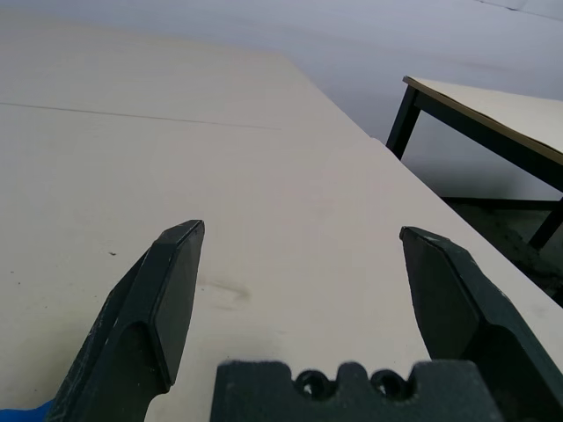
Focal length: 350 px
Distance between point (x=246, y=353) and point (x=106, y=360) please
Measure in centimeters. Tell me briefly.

10.4 centimetres or so.

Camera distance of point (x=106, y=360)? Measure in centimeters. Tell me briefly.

It's roughly 6.4 centimetres from the lens.

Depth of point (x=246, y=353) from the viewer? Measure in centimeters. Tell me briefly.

Roughly 15.9 centimetres.

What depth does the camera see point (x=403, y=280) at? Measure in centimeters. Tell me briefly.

Depth: 21.2 centimetres.

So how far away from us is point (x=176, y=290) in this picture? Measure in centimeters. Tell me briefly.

Approximately 9.1 centimetres.

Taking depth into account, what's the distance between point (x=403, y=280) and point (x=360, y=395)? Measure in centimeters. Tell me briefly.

17.1 centimetres

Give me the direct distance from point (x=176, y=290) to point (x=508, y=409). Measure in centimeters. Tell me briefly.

Estimated: 8.0 centimetres.

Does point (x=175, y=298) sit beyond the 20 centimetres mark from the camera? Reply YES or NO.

NO

